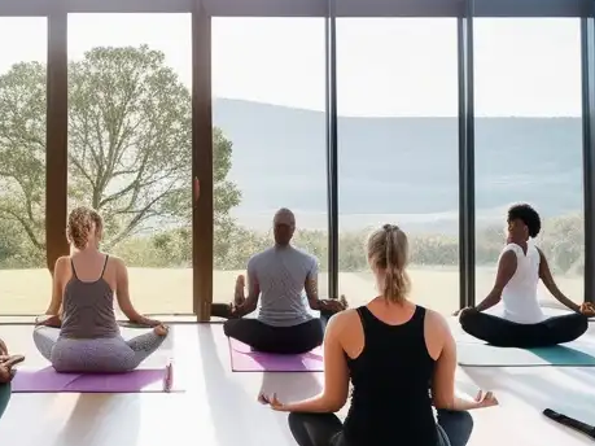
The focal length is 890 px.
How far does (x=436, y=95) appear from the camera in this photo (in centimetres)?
798

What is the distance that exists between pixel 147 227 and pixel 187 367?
247 cm

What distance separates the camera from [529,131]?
805 cm

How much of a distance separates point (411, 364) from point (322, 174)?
5.16 meters

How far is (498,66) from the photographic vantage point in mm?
8054

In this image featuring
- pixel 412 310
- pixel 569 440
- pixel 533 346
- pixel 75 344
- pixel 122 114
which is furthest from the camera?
pixel 122 114

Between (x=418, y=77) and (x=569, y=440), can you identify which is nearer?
(x=569, y=440)

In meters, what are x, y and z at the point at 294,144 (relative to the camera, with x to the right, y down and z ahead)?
(-0.03, -0.68, 7.81)

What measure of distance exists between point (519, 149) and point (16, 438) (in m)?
5.65

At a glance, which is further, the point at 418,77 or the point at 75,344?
the point at 418,77

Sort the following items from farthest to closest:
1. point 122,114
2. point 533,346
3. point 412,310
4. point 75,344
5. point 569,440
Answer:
point 122,114, point 533,346, point 75,344, point 569,440, point 412,310

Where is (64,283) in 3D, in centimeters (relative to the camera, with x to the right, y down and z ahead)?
(-135, 35, 506)

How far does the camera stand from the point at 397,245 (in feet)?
9.18

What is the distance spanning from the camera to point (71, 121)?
769 cm

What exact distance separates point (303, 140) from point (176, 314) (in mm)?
1876

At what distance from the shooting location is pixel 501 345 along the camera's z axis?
20.2 feet

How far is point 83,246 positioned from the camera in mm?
4870

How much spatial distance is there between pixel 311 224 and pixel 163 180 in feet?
4.40

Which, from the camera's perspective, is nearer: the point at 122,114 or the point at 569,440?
the point at 569,440

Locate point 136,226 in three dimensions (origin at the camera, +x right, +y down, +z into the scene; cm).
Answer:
(-140, 3, 765)

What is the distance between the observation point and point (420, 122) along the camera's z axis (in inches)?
313

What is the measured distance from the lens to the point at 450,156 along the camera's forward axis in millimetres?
7960

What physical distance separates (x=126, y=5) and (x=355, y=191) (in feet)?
8.46
